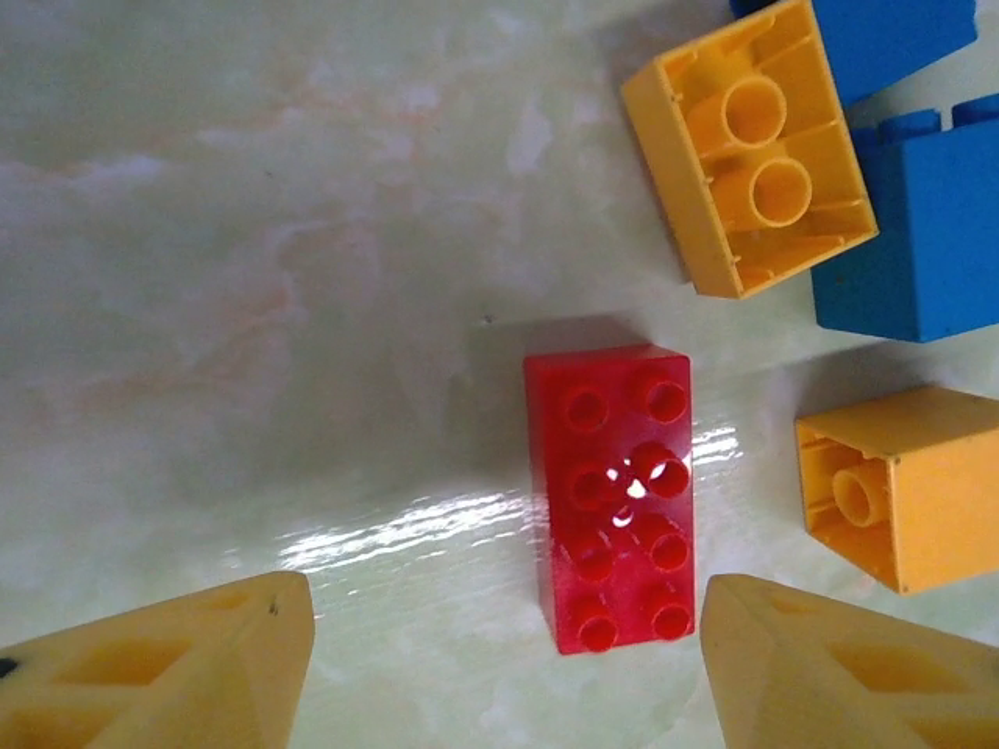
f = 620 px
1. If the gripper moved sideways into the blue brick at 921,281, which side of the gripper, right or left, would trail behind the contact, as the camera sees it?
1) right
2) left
2)
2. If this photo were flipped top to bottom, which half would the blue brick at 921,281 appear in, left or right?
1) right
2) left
1)
